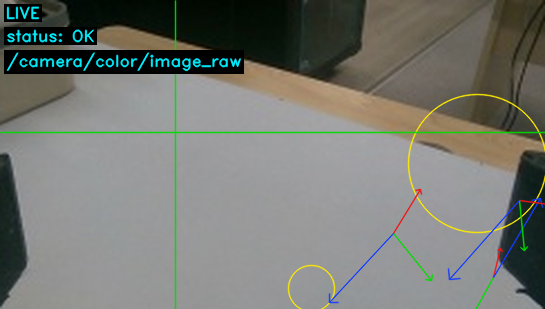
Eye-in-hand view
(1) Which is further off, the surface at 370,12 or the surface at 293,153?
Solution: The more distant is the surface at 370,12.
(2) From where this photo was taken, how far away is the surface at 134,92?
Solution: That's 54.3cm.
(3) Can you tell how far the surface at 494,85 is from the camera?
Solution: The depth is 159.7cm.
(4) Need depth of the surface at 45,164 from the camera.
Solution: I'd estimate 41.8cm.
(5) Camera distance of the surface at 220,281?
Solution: It's about 30.9cm away.
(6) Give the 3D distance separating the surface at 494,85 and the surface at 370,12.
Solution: It's about 155.1cm.
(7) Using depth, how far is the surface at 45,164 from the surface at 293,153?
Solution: About 22.2cm.
